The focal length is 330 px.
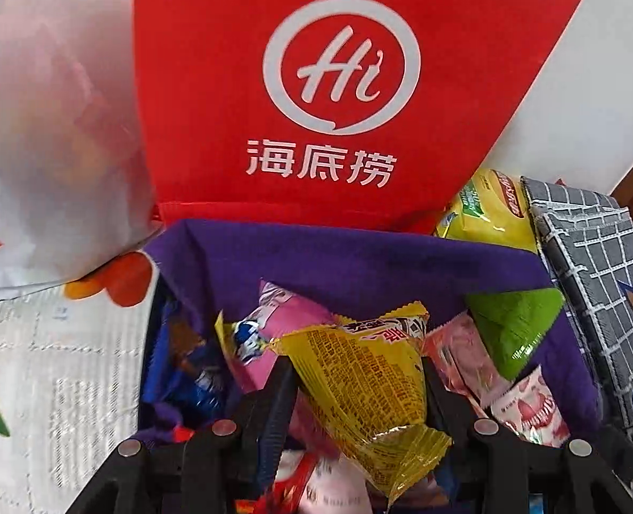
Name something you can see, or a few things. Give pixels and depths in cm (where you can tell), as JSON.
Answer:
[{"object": "purple fabric bin", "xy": [338, 258], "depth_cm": 25.0}, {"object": "white plastic bag", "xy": [30, 135]}, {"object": "yellow snack packet", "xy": [365, 381], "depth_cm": 9.3}]

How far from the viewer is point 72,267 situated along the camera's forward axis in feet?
0.652

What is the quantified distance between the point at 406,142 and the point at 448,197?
65 millimetres

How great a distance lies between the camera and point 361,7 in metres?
0.123

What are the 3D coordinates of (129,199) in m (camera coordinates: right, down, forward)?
(-0.144, -0.046, 0.219)

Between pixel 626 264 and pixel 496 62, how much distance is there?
1.220ft

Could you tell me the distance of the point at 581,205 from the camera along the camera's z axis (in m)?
0.318

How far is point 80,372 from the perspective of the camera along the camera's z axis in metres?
0.173

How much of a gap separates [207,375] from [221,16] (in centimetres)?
18.5

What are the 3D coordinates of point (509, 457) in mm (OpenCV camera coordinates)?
(42, 44, 53)

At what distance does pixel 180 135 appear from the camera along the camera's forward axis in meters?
0.174

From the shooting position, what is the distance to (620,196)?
1.297 ft

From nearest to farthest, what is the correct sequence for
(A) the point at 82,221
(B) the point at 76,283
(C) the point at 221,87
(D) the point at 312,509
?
(D) the point at 312,509 < (C) the point at 221,87 < (A) the point at 82,221 < (B) the point at 76,283

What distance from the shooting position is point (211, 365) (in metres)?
0.170

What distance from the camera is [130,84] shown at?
214 mm

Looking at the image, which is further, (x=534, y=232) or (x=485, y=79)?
(x=534, y=232)

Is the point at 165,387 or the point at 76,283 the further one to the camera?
the point at 76,283

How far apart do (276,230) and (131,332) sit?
129 millimetres
